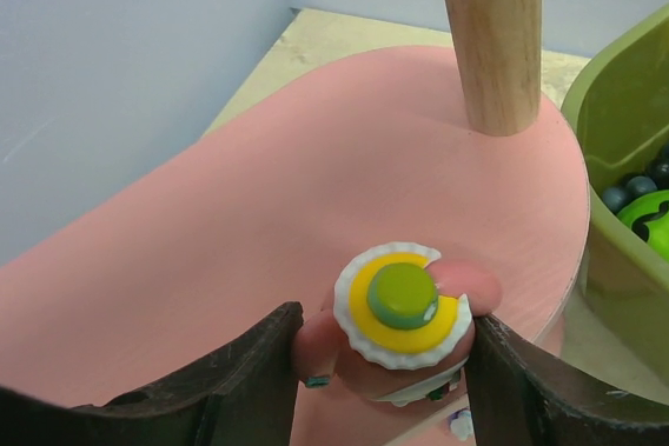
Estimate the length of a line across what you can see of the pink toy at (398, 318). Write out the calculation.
Real size ≈ 4.2 cm
Edge pixels: (359, 393), (434, 249)
Size in the image = √((434 − 359)² + (393 − 249)²) = 162 px
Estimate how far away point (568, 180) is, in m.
0.172
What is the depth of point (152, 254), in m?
0.214
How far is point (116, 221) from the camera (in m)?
0.230
